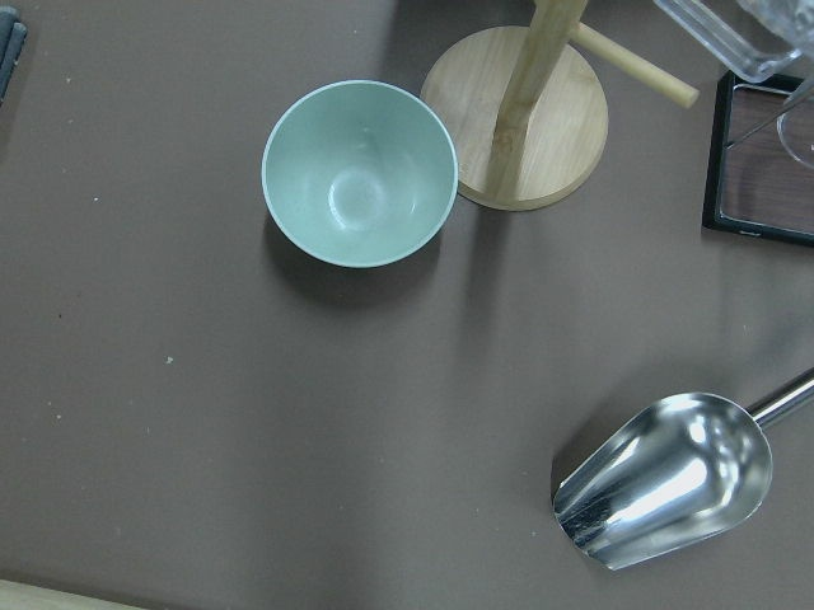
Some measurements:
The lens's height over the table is 442 millimeters.
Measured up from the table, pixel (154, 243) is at 0 millimeters.
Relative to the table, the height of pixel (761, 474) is 39 millimeters.
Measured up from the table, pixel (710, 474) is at 25 millimeters.
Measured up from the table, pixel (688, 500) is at 24 millimeters.
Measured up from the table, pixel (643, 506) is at 20 millimeters.
